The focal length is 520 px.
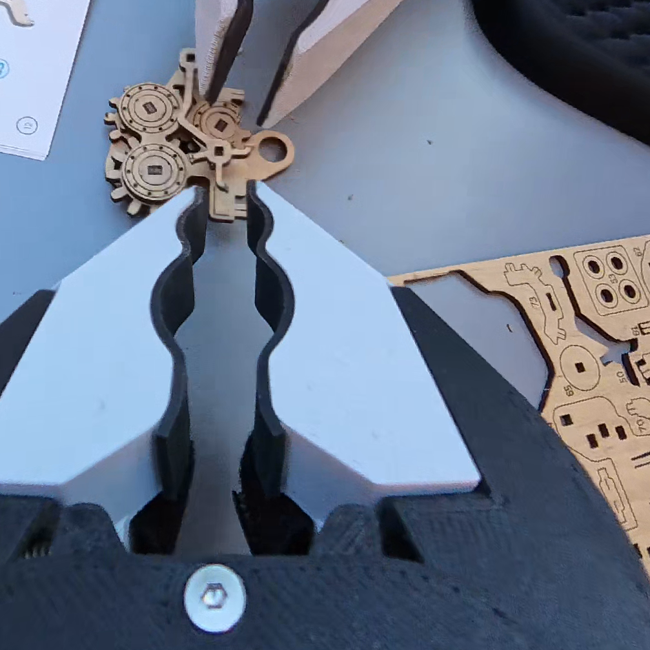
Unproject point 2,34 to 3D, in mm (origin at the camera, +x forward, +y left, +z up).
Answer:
(144, 108, 97)

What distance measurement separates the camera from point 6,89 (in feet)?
0.468

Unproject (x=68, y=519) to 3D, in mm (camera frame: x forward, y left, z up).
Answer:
(60, 30, -22)

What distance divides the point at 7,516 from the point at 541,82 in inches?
9.72

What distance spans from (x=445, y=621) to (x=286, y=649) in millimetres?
15

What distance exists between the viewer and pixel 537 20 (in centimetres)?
21.4

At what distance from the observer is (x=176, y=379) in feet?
0.254

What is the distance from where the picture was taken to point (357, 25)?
12.9cm

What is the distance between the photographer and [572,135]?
23.1cm

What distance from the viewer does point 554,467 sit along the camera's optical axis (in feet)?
0.249

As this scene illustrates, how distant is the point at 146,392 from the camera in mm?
75

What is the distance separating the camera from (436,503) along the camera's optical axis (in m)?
0.070

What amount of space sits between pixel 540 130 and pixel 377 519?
20.4 cm

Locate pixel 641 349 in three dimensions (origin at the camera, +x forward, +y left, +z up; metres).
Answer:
(0.214, -0.108, -0.005)

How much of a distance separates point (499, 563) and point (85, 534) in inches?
1.79

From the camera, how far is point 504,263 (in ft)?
0.655
